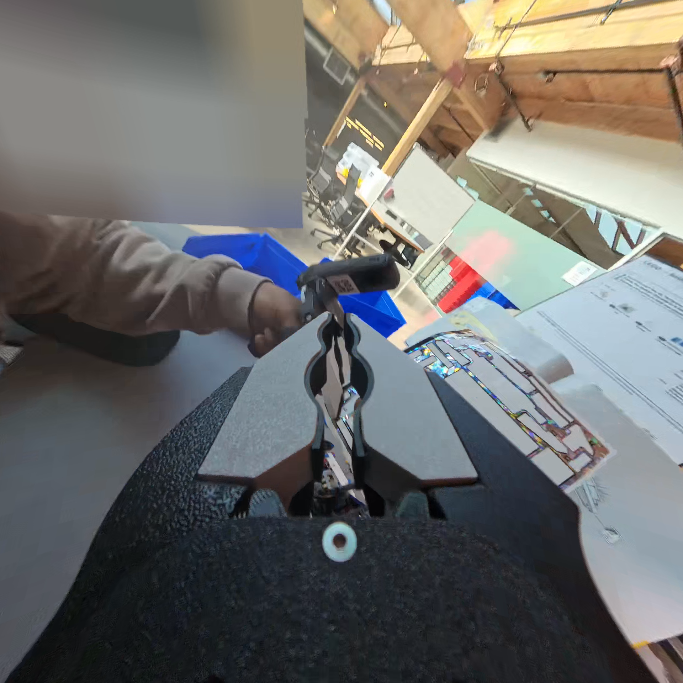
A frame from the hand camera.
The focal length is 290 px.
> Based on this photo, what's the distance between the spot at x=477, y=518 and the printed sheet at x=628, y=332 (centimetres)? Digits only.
56.4
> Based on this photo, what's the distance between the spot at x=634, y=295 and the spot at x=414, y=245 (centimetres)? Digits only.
333.4
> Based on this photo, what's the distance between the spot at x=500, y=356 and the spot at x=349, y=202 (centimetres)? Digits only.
354.3
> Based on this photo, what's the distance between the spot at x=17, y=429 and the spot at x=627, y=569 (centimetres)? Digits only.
65.0
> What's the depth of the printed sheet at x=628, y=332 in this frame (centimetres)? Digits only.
43.9
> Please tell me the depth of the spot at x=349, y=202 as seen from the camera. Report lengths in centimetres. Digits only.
353.8
